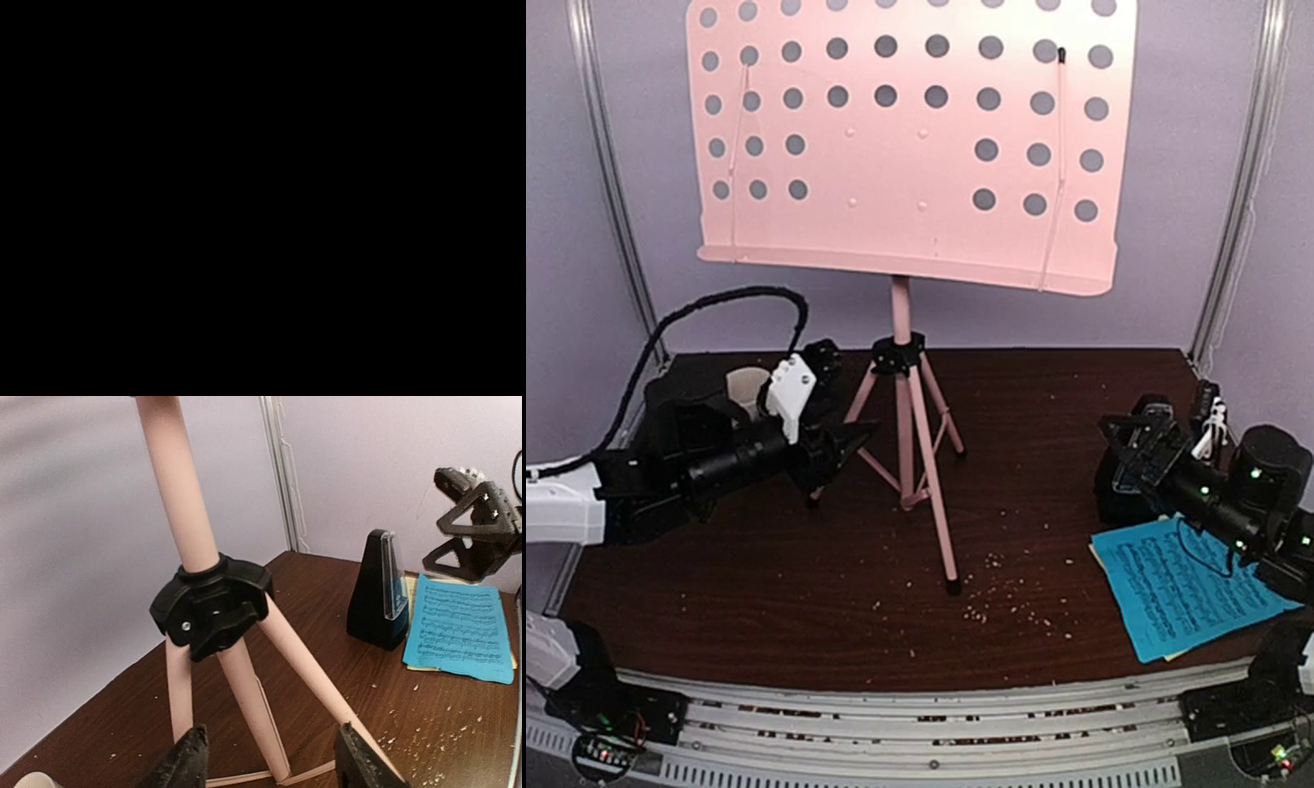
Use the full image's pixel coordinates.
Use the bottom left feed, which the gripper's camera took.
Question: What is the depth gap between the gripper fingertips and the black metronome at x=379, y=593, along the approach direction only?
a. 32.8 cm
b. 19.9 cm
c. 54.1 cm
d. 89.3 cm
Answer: a.

